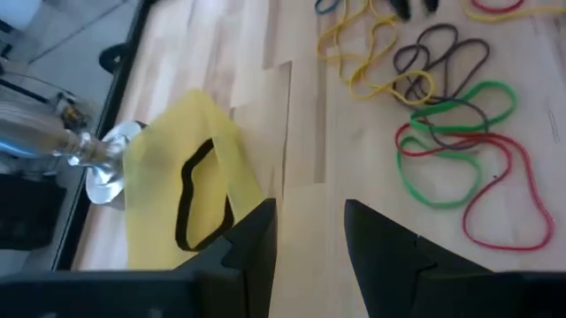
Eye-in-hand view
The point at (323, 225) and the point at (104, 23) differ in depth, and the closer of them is the point at (323, 225).
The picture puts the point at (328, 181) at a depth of 0.262 meters.
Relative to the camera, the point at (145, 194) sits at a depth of 0.323 meters.
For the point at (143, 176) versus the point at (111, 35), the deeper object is the point at (111, 35).
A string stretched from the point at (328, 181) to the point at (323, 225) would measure 0.040 meters.
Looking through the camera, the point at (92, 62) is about 2.930 meters away.
